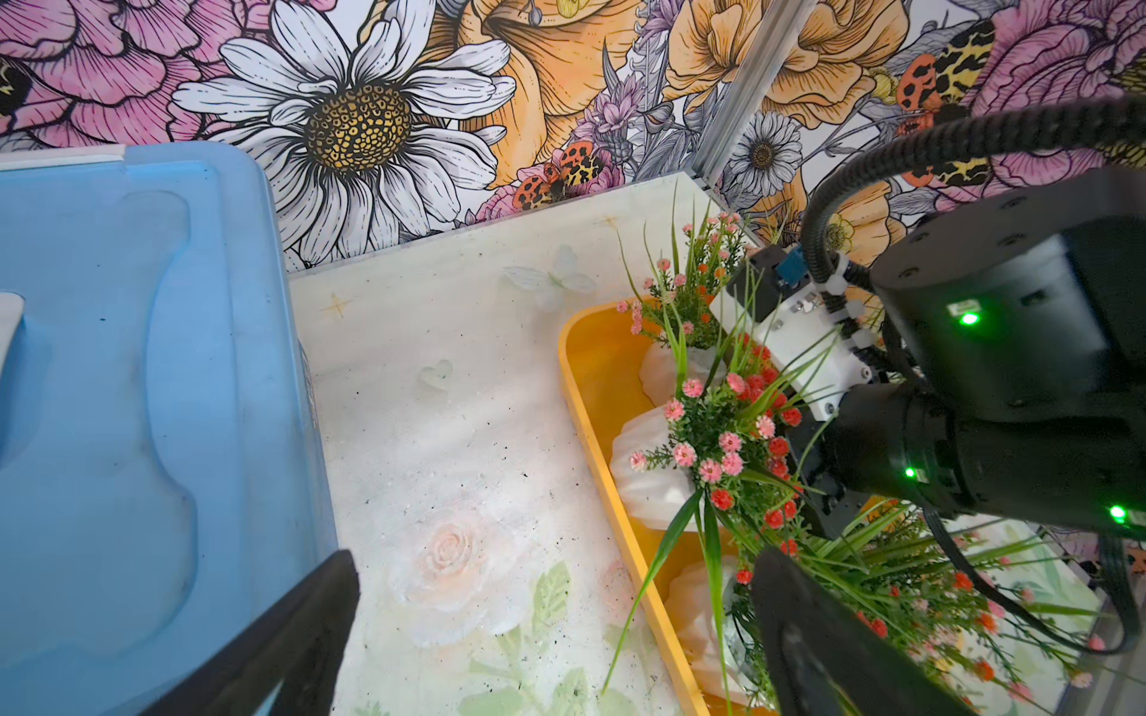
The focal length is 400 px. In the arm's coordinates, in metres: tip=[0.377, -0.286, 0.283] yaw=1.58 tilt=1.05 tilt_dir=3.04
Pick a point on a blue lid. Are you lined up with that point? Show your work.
Blue lid: pixel (169, 520)
Spot straight below the gripper: (499, 607)
Gap right in the picture ≈ -0.149 m
Gap up in the picture ≈ 0.024 m
Picture right, in the arm's axes = (cos(yaw), sin(yaw)) = (cos(1.58), sin(1.58)) = (-0.009, 1.000)
Picture up, in the arm's axes = (-sin(yaw), cos(yaw)) = (-1.000, -0.009)
Move = gap right · picture right + gap up · picture up = -0.149 · (-0.009, 1.000) + 0.024 · (-1.000, -0.009) = (-0.023, -0.149) m
Target = tip + move = (0.377, -0.286) + (-0.023, -0.149) = (0.354, -0.435) m
Distance to move = √((-0.023)² + (-0.149)²) = 0.151 m
Lined up (within 0.02 m)? 0.151 ≥ 0.02, so no
